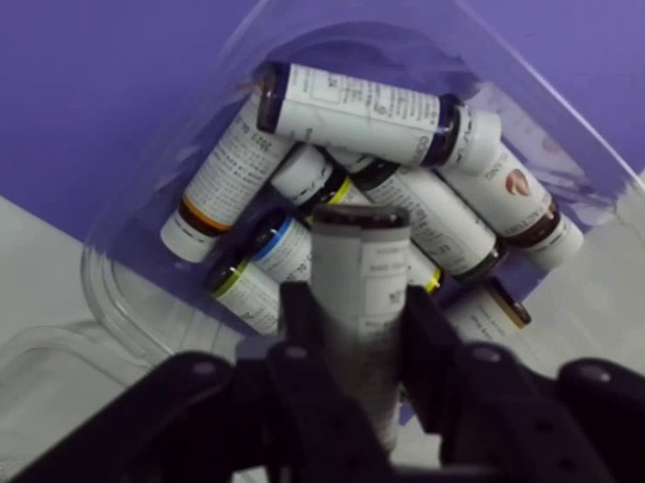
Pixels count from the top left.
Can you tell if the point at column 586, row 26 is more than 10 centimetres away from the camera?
Yes

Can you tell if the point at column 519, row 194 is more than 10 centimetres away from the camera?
Yes

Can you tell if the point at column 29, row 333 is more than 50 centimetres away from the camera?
No

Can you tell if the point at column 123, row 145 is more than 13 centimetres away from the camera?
Yes

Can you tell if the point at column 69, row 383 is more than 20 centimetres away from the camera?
Yes

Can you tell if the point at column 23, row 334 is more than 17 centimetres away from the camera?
Yes

